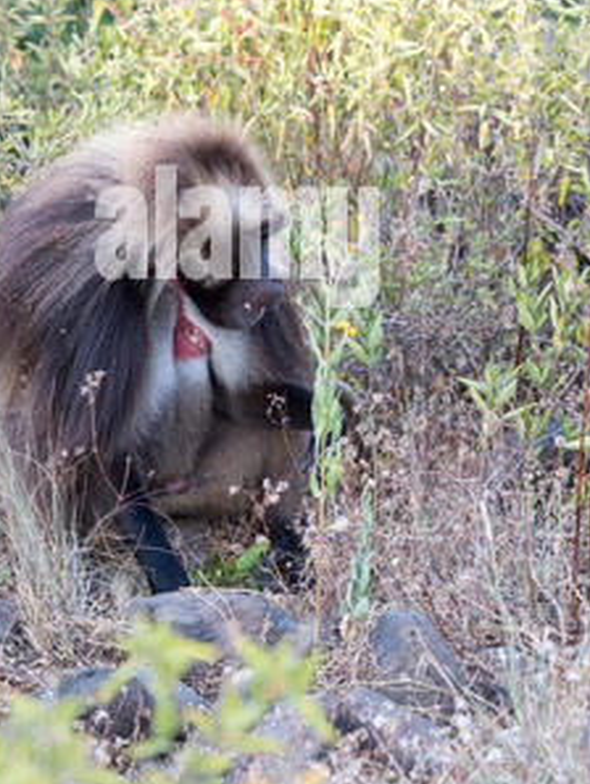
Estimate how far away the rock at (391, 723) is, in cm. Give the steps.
Endpoints: (322, 695), (441, 761)
Physical size: about 26.0 cm
Size in pixels = sqrt((441 - 322)^2 + (761 - 695)^2) = 136 px
Focal length: about 3360 px
Distance from the camera = focal length * physical size / size in pixels = 3360 * 26.0 / 136 = 642.4 cm
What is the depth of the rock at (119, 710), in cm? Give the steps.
Endpoints: (56, 682), (198, 709)
Physical size: about 28.8 cm
Size in pixels = sqrt((198 - 56)^2 + (709 - 682)^2) = 145 px
Distance from the camera = focal length * physical size / size in pixels = 3360 * 28.8 / 145 = 667.4 cm
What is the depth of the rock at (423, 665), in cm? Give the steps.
Endpoints: (414, 610), (415, 705)
Physical size: about 19.8 cm
Size in pixels = sqrt((415 - 414)^2 + (705 - 610)^2) = 95 px
Distance from the camera = focal length * physical size / size in pixels = 3360 * 19.8 / 95 = 700.3 cm
